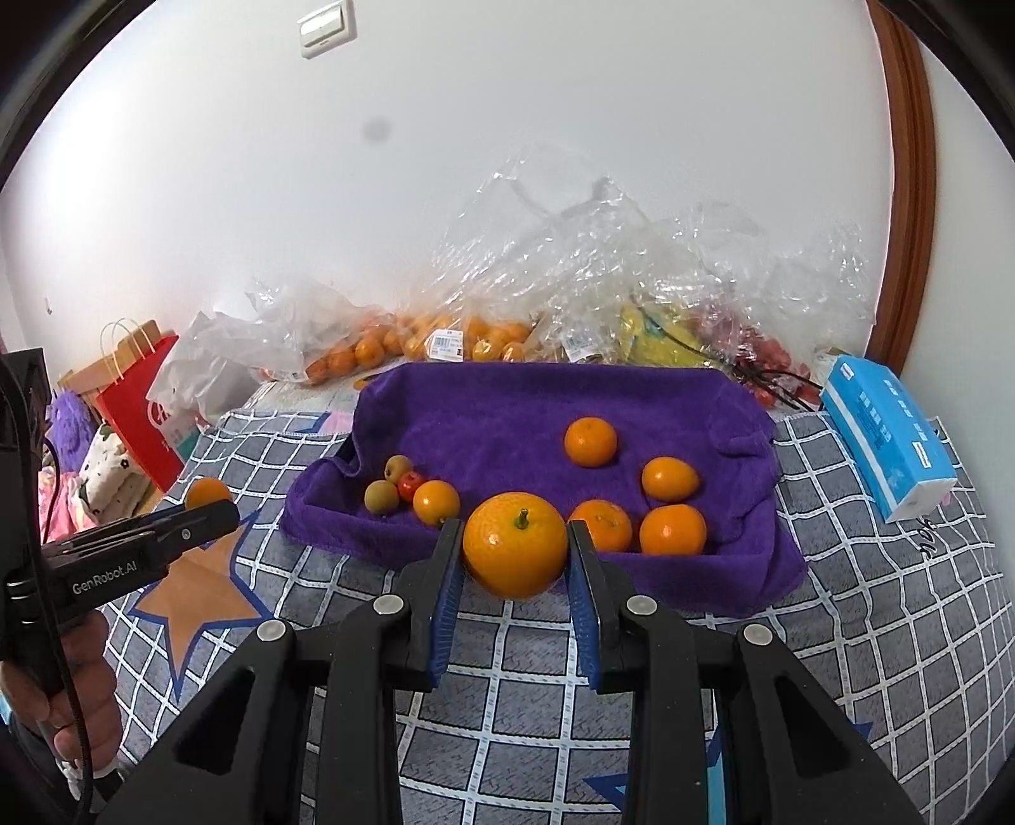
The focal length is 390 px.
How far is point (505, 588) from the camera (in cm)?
9.9
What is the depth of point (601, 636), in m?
0.070
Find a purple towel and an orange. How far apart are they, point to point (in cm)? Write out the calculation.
Purple towel: at (484, 428), depth ≈ 36.0 cm
Orange: at (516, 537), depth ≈ 9.9 cm
Difference across the image ≈ 4.2 cm
Depth difference = 36.0 − 9.9 = 26.1 cm
Straight-line distance = √(difference across the image² + depth difference²) = √(4.2² + 26.1²) = 26.4 cm
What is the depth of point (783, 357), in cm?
34.7
